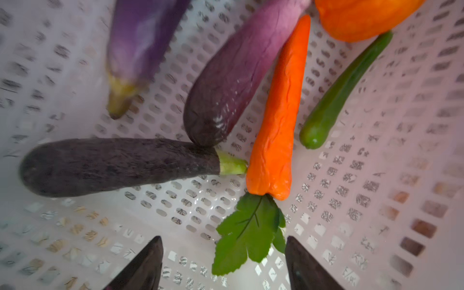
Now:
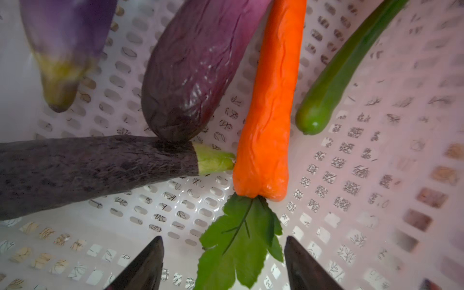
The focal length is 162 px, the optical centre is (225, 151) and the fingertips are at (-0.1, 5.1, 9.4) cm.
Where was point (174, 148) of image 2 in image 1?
[202, 151]
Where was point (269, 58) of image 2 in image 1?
[278, 88]
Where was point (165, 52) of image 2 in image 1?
[206, 81]
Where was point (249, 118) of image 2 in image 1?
[261, 132]
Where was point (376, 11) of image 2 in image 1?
[359, 57]
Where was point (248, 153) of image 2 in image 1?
[260, 158]
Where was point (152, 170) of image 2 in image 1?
[186, 166]
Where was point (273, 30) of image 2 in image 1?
[282, 68]
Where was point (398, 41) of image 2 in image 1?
[377, 80]
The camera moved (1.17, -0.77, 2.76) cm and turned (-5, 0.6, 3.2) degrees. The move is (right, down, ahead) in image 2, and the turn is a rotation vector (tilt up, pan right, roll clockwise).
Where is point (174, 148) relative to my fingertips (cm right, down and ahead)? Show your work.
Same point in image 1: (202, 151)
Lens distortion: small
With the camera's turn undone = (202, 151) rotated by (5, -0.6, -3.2) degrees = (200, 138)
Parallax in x = 200 - 174 = 26 px
Pixels from centre = 200 - 225 = -25 px
Depth = (focal length * move right - pixels from centre * move ahead) / parallax = (162 * 1.17 - (-25) * 2.76) / 26 = (189.54 - (-69)) / 26 = 258.54 / 26 = 9.9 cm
Right of the camera = (x - centre x) * depth / focal length = (174 - 225) * 9.9 / 162 = -3.1 cm
Down from the camera = (y - centre y) * depth / focal length = (148 - 151) * 9.9 / 162 = -0.2 cm
From the fingertips = (right, down, depth) - fingertips = (-3.1, -0.2, 9.9) - (-0.1, 5.1, 9.4) = (-3.0, -5.3, 0.5) cm
If I closed now, would that point be between the fingertips? no
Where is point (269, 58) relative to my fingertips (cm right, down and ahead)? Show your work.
Same point in image 1: (278, 88)
Lens distortion: small
With the camera's turn undone = (278, 88) rotated by (5, -0.6, -3.2) degrees = (274, 68)
Parallax in y = 68 - 58 = 10 px
Pixels from centre = 68 - 151 = -83 px
Depth = (focal length * move down - pixels from centre * move ahead) / parallax = (162 * (-0.77) - (-83) * 2.76) / 10 = (-124.74 - (-229.08)) / 10 = 104.34 / 10 = 10.4 cm
Right of the camera ~ 2.8 cm
Down from the camera ~ -5.6 cm
From the fingertips = (right, down, depth) - fingertips = (2.8, -5.6, 10.4) - (-0.1, 5.1, 9.4) = (2.9, -10.7, 1.0) cm
If I closed now, would that point be between the fingertips? no
